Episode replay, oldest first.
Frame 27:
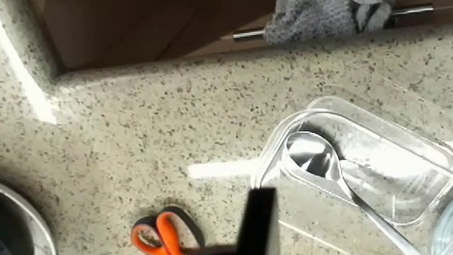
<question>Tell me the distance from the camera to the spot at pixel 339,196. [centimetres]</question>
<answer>57.5 cm</answer>
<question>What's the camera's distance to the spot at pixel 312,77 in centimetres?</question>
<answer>52.1 cm</answer>
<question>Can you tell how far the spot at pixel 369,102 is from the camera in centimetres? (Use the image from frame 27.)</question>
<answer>51.9 cm</answer>
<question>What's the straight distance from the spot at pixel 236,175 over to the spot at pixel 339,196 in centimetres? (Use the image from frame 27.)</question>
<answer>10.4 cm</answer>
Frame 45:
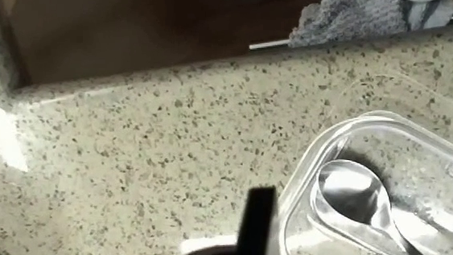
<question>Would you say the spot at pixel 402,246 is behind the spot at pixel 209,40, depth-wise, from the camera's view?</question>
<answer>no</answer>
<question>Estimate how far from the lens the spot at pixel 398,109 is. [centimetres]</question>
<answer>38.3 cm</answer>
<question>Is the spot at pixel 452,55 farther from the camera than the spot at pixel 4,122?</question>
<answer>no</answer>
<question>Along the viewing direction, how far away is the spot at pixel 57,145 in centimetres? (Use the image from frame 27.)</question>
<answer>62.7 cm</answer>
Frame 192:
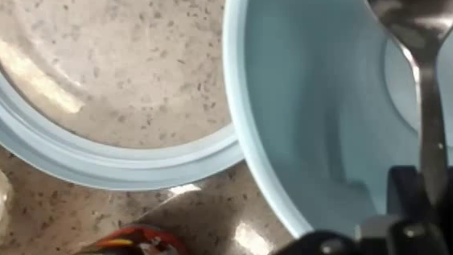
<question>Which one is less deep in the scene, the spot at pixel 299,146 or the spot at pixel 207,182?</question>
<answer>the spot at pixel 299,146</answer>
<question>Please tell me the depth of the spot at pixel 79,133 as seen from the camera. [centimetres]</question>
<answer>28.8 cm</answer>
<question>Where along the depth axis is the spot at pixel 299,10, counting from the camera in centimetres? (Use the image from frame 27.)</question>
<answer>57.5 cm</answer>
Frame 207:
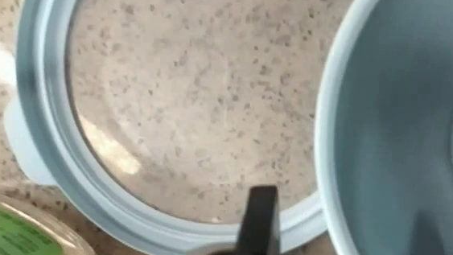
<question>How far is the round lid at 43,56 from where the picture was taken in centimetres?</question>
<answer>30.5 cm</answer>
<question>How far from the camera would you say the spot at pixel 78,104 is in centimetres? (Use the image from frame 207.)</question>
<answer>30.9 cm</answer>
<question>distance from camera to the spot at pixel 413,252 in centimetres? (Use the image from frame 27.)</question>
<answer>58.1 cm</answer>
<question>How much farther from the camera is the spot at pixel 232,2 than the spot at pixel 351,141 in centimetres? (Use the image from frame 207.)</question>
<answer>8.2 cm</answer>
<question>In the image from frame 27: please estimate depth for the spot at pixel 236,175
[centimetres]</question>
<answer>59.2 cm</answer>
